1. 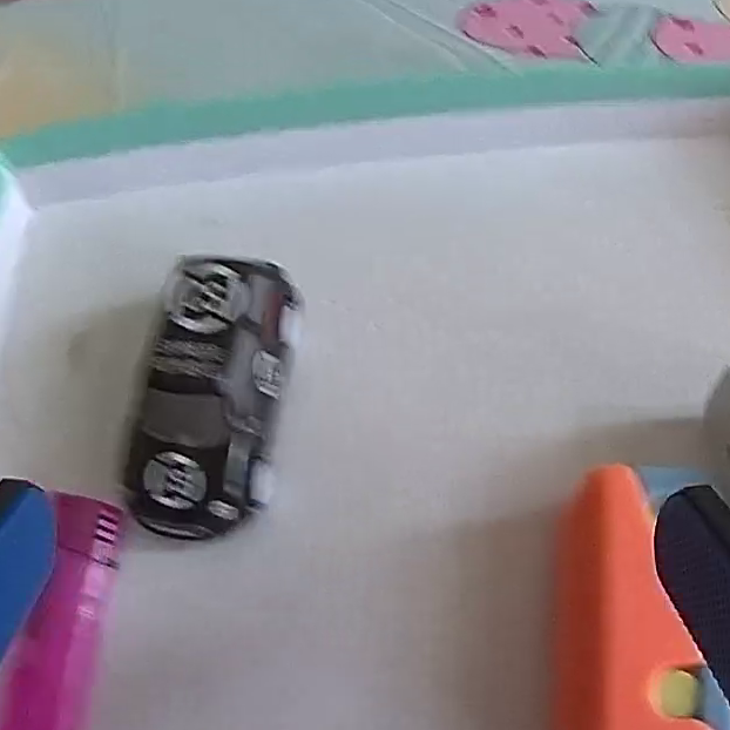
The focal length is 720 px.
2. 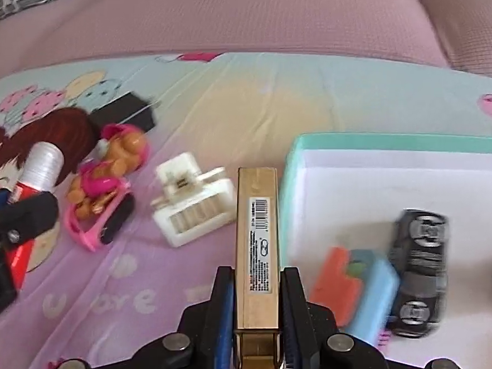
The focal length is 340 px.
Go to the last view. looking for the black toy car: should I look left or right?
Right.
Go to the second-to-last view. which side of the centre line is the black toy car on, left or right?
Left.
